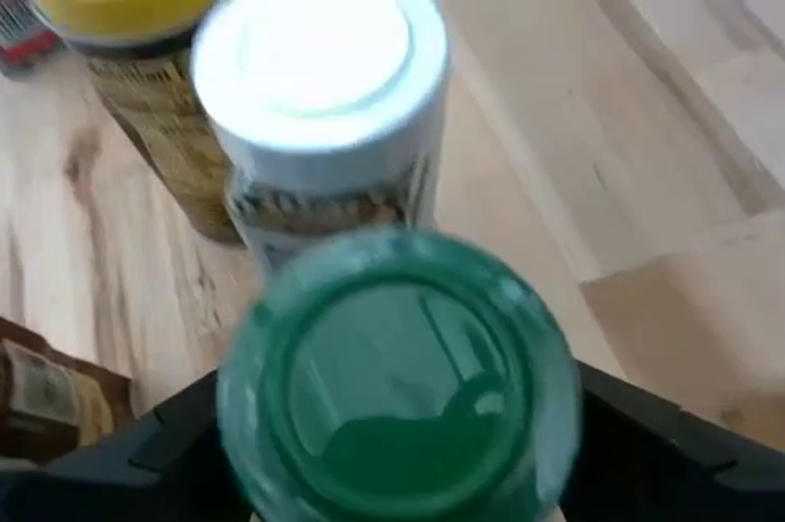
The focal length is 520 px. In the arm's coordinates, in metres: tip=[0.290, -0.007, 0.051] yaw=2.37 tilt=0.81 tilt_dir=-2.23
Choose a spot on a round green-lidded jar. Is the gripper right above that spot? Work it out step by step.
Round green-lidded jar: pixel (398, 393)
Spot straight below the gripper: (405, 373)
Error right in the picture ≈ -0.001 m
Error up in the picture ≈ -0.015 m
Picture right, in the arm's axes = (cos(yaw), sin(yaw)) = (cos(2.37), sin(2.37)) = (-0.717, 0.697)
Picture up, in the arm's axes = (-sin(yaw), cos(yaw)) = (-0.697, -0.717)
Move = error right * picture right + error up * picture up = -0.001 * (-0.717, 0.697) + (-0.015) * (-0.697, -0.717) = (0.011, 0.010) m
Target = tip + move = (0.290, -0.007) + (0.011, 0.010) = (0.301, 0.003) m
Distance to move = sqrt(0.011^2 + 0.010^2) = 0.015 m
Lined up (within 0.02 m)? 0.015 < 0.02, so yes
